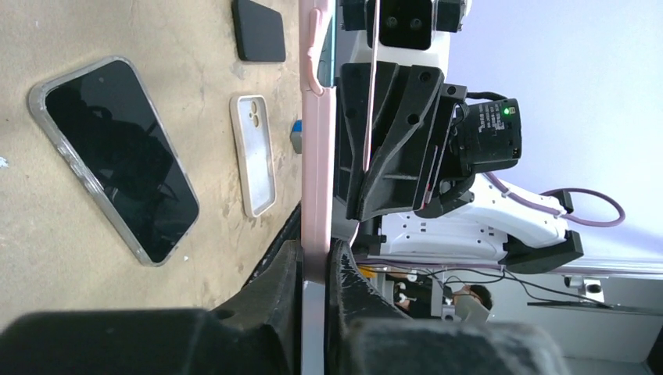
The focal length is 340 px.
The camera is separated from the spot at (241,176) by 40.9 centimeters.
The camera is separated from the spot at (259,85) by 46.0 centimeters.
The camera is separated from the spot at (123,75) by 23.0 centimeters.
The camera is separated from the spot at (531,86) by 68.6 centimeters.
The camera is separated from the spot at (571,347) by 301.1 centimeters.
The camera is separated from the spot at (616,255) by 79.9 centimeters.
